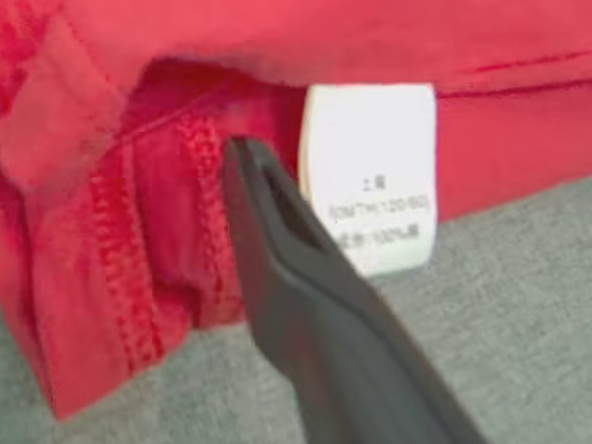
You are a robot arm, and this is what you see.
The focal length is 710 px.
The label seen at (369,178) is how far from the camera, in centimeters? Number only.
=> 12.5
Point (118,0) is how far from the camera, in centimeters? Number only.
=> 9.4
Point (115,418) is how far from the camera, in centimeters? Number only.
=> 11.7
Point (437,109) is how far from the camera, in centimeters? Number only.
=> 14.3
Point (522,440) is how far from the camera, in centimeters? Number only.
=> 16.7
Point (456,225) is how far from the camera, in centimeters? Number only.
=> 16.3
